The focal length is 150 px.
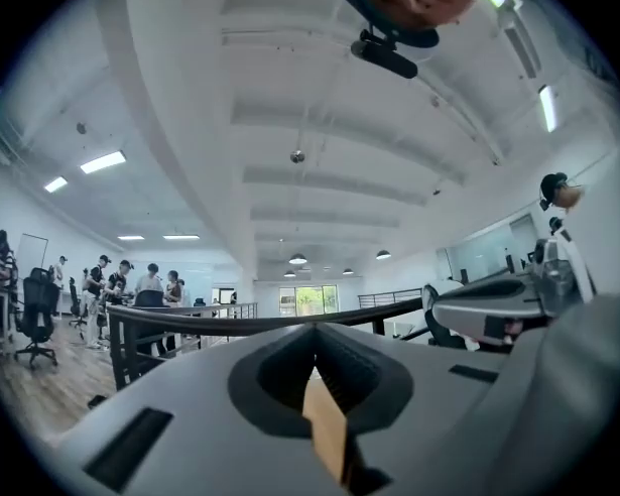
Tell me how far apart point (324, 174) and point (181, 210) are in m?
3.932

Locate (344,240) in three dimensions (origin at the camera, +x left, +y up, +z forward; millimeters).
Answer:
(-1374, 303, 5987)

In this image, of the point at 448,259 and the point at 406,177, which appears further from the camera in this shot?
the point at 448,259

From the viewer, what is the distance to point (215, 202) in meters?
1.895

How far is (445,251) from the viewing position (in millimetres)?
4575

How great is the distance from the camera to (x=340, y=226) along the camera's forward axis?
4.992 meters

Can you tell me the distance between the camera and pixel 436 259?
4509mm

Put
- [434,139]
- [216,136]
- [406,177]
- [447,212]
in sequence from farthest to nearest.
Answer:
[447,212] > [406,177] > [434,139] > [216,136]

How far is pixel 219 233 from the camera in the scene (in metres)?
2.288

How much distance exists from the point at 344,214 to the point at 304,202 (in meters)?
1.387

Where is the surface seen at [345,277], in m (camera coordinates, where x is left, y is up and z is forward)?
(-1.551, -1.314, 6.518)

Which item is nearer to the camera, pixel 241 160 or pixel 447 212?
pixel 241 160

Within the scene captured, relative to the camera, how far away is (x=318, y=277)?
632.8cm

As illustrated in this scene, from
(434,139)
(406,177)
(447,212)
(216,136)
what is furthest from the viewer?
(447,212)

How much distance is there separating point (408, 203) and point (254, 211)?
180.83 inches

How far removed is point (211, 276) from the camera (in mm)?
4239

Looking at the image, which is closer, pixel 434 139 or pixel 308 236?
pixel 434 139

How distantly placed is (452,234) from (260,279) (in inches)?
285.84

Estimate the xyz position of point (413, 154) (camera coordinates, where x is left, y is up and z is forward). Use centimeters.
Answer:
(-220.4, 198.6, 255.0)

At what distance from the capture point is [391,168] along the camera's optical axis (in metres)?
2.992

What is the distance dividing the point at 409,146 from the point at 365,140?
1052 mm

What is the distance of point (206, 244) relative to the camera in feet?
14.957

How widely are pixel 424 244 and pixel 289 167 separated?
499.1 centimetres
